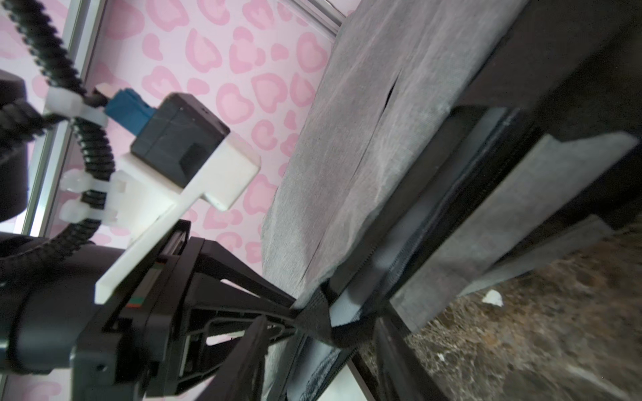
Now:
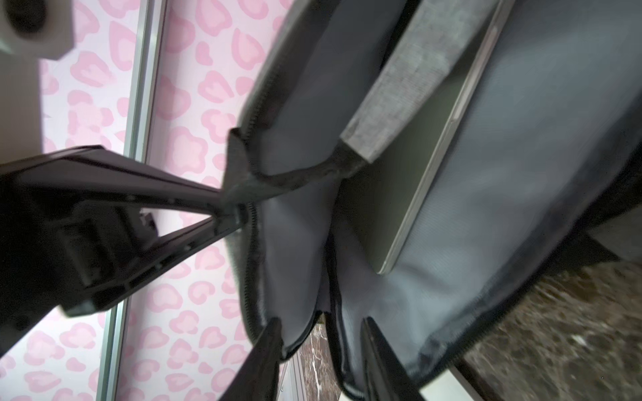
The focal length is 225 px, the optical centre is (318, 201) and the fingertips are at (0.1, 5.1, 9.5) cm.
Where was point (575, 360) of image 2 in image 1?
[437, 372]
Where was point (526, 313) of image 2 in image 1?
[413, 335]
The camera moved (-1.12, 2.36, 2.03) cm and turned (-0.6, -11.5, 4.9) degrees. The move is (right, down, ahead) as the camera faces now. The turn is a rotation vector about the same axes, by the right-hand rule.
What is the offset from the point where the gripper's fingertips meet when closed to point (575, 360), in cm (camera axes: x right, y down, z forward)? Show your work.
Same point in image 1: (437, 372)
Lens distortion: small
Corrected for the turn = (437, 372) rotated by (0.6, 11.5, -4.9) degrees = (518, 379)
Disparity in x = 518 - 575 = -57 px
Pixels from centre = 518 - 318 = 200 px
Depth = (focal length × move right - pixels from centre × move ahead) / disparity = (225 × (-1.12) - 200 × 2.03) / (-57) = (-252 - 406) / (-57) = -658 / (-57) = 11.5 cm
Right of the camera ≈ 13.2 cm
Down from the camera ≈ 7.6 cm
From the fingertips = (right, down, depth) - fingertips = (13.2, 7.6, 11.5) - (0.1, 5.1, 9.5) = (13.1, 2.5, 2.0) cm
Would the fingertips close on that exact spot? no
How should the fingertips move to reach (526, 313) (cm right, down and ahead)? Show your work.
Same point in image 1: (413, 335)
Lens distortion: small
Corrected for the turn = (413, 335) rotated by (0.6, 11.5, -4.9) degrees = (484, 336)
Disparity in x = 484 - 526 = -42 px
Pixels from centre = 484 - 318 = 166 px
Depth = (focal length × move right - pixels from centre × move ahead) / disparity = (225 × (-1.12) - 166 × 2.03) / (-42) = (-252 - 336.98) / (-42) = -588.98 / (-42) = 14.0 cm
Right of the camera ≈ 13.0 cm
Down from the camera ≈ 6.5 cm
From the fingertips = (right, down, depth) - fingertips = (13.0, 6.5, 14.0) - (0.1, 5.1, 9.5) = (12.9, 1.4, 4.5) cm
Would the fingertips close on that exact spot? no
